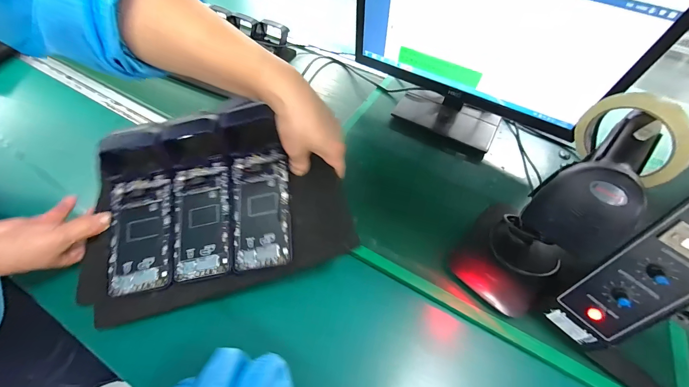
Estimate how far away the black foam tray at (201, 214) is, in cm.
39.3
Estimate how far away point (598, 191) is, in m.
0.221
